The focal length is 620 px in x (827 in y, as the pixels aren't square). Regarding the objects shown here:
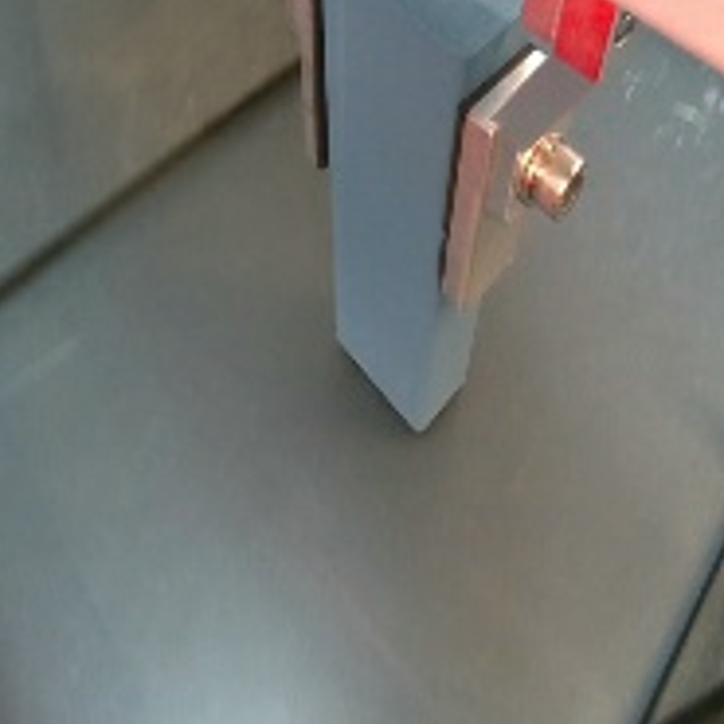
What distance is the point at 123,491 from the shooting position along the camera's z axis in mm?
182

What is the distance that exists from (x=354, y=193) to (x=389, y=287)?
2.1 cm

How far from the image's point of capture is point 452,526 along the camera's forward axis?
6.98 inches

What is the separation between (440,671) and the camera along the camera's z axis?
0.161 meters

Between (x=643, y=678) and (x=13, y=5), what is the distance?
0.808ft

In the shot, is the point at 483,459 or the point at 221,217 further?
the point at 221,217

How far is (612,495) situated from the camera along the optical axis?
0.181 m

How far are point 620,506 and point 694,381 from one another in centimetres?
4.6

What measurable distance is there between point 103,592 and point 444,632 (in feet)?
0.304

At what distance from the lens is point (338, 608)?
0.168 meters

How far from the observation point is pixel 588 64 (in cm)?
9.6

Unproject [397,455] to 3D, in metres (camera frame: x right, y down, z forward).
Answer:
(0.011, 0.021, 0.187)

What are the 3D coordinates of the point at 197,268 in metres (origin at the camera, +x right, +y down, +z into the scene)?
(-0.059, -0.025, 0.218)

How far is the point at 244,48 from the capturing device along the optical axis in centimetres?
24.4

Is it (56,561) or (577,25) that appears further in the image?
(56,561)

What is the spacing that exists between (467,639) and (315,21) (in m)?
0.122

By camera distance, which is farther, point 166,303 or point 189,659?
point 166,303

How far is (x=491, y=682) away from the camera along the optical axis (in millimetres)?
159

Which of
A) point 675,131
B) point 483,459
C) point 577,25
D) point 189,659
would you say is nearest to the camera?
point 577,25

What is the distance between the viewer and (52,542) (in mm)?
176

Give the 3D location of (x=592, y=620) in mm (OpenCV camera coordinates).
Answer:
(62, 52, 166)

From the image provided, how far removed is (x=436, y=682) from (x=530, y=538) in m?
0.041

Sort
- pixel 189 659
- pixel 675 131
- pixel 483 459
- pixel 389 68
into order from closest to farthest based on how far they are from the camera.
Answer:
pixel 389 68 → pixel 189 659 → pixel 483 459 → pixel 675 131
